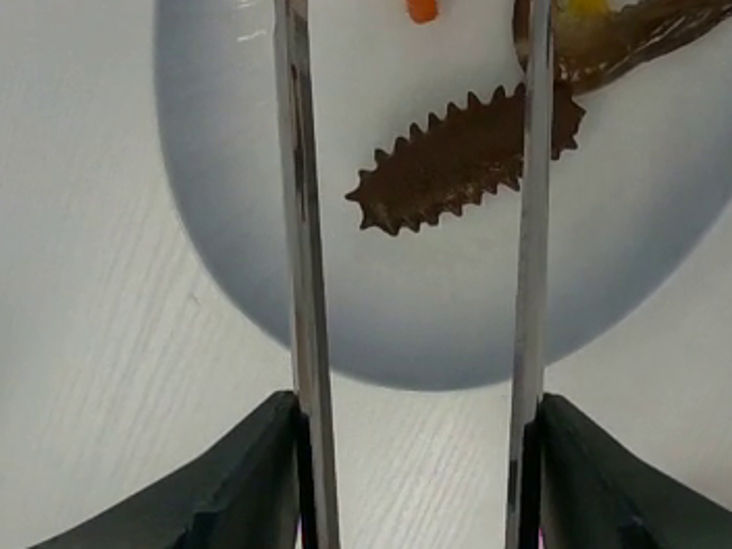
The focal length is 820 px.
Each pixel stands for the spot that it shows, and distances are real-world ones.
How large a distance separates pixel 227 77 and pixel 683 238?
0.15 meters

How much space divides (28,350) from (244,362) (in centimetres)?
8.4

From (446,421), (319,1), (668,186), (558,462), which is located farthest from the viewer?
(446,421)

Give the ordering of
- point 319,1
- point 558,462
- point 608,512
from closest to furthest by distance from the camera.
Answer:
point 608,512 → point 558,462 → point 319,1

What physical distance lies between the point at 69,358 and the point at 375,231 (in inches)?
5.06

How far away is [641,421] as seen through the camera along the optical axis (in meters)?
0.28

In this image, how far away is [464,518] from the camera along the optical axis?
0.963ft

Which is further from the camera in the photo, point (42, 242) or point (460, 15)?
point (42, 242)

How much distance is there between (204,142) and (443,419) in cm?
12.5

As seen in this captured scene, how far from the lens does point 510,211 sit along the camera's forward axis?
26.4 centimetres

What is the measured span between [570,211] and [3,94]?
20.3 cm

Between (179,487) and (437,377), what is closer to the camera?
(179,487)

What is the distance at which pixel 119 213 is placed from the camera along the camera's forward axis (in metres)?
0.30

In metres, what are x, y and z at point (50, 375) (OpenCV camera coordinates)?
(-0.118, 0.038, 0.314)

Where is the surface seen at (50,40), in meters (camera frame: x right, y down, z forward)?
(-0.109, -0.081, 0.293)

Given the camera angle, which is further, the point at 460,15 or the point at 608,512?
the point at 460,15

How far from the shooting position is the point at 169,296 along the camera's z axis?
0.984 ft

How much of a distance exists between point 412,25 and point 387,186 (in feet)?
0.18

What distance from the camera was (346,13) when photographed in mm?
267

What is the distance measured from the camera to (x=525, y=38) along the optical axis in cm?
25.5

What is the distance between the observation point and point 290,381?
0.974ft

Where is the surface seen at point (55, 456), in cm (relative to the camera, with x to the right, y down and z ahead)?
(-11.9, 7.0, 31.9)

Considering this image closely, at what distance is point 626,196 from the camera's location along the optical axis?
25.3 centimetres
